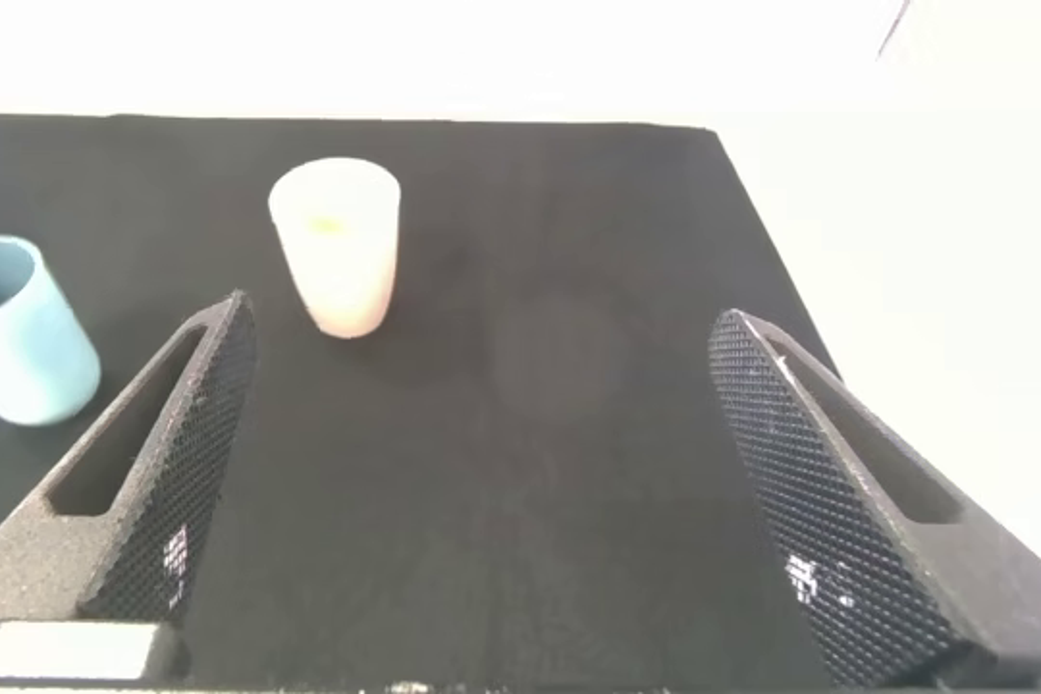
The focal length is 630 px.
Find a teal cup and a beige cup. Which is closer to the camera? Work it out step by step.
Teal cup: at (0, 330), depth ≈ 33.1 cm
Beige cup: at (340, 245), depth ≈ 37.1 cm
Comparison: 33.1 < 37.1
Closer: teal cup
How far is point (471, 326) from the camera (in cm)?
45.2
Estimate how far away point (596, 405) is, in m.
0.41
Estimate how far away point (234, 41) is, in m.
0.66
